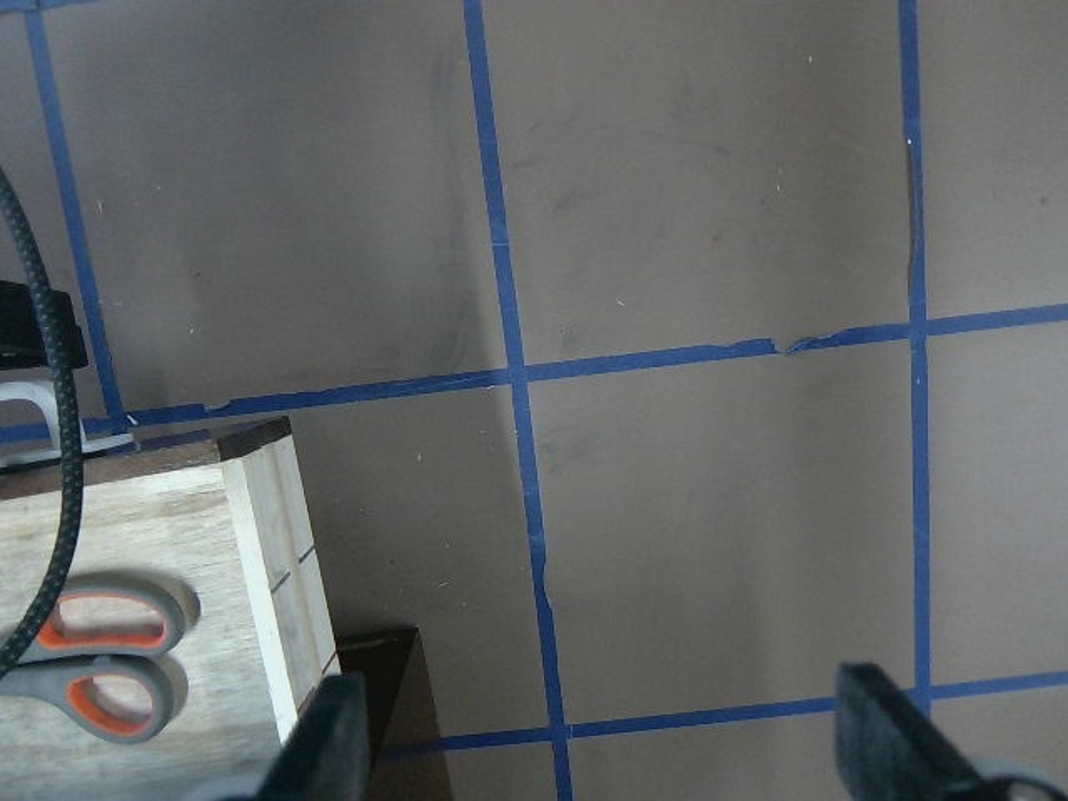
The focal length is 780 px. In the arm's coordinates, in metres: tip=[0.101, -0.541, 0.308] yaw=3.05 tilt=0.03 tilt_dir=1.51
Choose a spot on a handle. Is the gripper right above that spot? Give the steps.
Handle: pixel (117, 696)
Where the gripper would land: (561, 432)
Gap right in the picture ~ -0.215 m
Gap up in the picture ~ -0.102 m
Picture right, in the arm's axes = (cos(yaw), sin(yaw)) = (cos(3.05), sin(3.05)) = (-0.996, 0.091)
Picture up, in the arm's axes = (-sin(yaw), cos(yaw)) = (-0.091, -0.996)
Move = gap right * picture right + gap up * picture up = -0.215 * (-0.996, 0.091) + (-0.102) * (-0.091, -0.996) = (0.223, 0.082) m
Goal = tip + move = (0.101, -0.541) + (0.223, 0.082) = (0.324, -0.459) m
Distance to move = sqrt(0.223**2 + 0.082**2) = 0.238 m
Lined up (within 0.02 m)? 0.238 >= 0.02, so no
